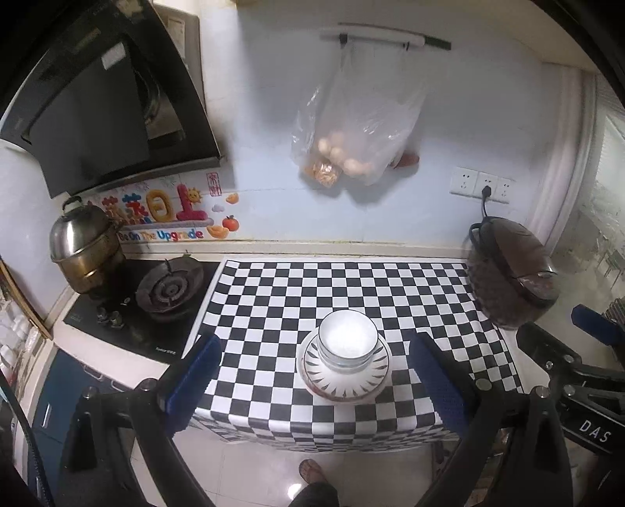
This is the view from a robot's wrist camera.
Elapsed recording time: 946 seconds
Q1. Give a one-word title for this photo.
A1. Kitchen

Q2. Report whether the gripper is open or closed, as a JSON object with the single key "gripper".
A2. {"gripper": "open"}

Q3. Is the separation between the patterned plates located at (343, 379) and the camera under 40 inches?
A3. yes

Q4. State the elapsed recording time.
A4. 946 seconds

Q5. Between the surface at (250, 461) and the surface at (219, 186), which is nearer the lens?
A5. the surface at (219, 186)

Q6. the depth at the surface at (466, 249)? No need to be exact.
A6. ~28 inches

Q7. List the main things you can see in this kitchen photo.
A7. Pot, gas stove, range hood, white bowl, plate, checked tablecloth, hanging plastic bags, wall sockets, dark appliance

